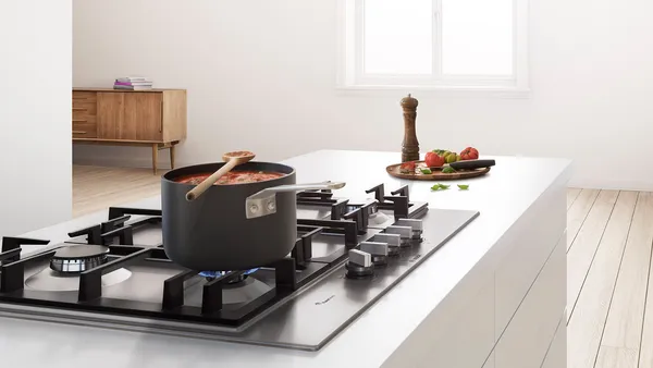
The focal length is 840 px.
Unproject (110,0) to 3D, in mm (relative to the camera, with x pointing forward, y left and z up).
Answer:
(7766, 1999, 1697)

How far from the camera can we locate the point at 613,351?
294 cm

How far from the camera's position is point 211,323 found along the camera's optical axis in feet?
2.73

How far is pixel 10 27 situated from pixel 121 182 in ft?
11.3

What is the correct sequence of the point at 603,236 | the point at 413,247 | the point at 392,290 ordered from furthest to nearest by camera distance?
1. the point at 603,236
2. the point at 413,247
3. the point at 392,290

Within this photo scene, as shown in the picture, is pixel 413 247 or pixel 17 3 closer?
pixel 413 247

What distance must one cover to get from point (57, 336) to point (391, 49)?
255 inches

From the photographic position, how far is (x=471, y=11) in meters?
6.80

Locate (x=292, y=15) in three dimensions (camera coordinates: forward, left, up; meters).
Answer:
(7.27, 0.30, 1.46)

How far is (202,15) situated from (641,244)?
14.6 feet

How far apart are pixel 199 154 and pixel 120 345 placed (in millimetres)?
6986

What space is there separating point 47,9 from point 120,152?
13.7 ft

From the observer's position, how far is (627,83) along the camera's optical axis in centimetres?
636

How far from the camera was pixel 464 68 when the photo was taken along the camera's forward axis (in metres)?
6.89

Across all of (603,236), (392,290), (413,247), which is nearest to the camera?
(392,290)

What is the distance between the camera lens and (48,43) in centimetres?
376

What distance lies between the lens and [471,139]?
688 cm

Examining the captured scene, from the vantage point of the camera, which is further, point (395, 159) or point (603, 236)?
point (603, 236)

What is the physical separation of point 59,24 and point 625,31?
4.29 metres

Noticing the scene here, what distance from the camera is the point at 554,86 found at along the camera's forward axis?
657 centimetres

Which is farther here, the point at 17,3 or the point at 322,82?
the point at 322,82

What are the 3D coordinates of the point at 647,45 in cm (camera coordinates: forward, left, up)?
(627, -240, 104)

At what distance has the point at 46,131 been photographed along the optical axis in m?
3.79
